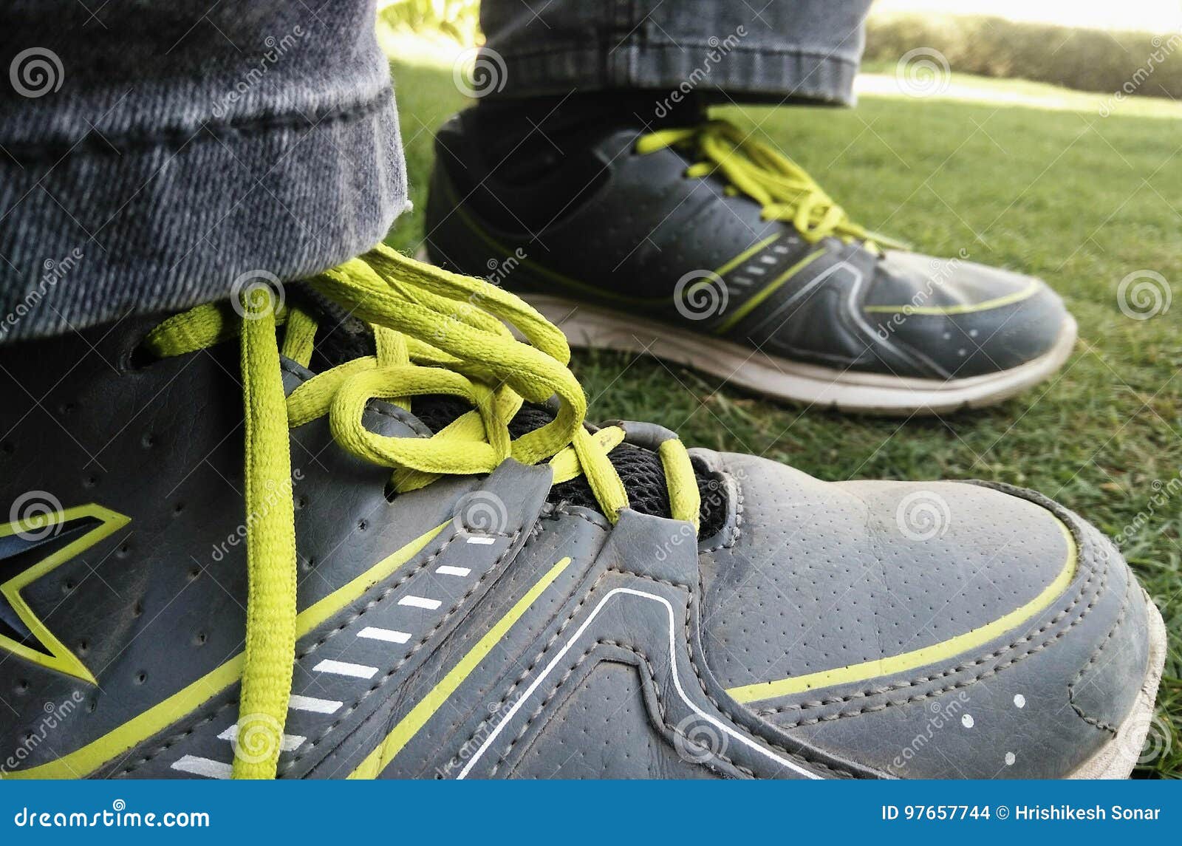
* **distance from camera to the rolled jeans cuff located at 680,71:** 50.5 cm
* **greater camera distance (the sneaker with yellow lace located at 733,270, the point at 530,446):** the sneaker with yellow lace located at 733,270
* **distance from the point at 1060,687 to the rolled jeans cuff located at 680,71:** 28.1 cm
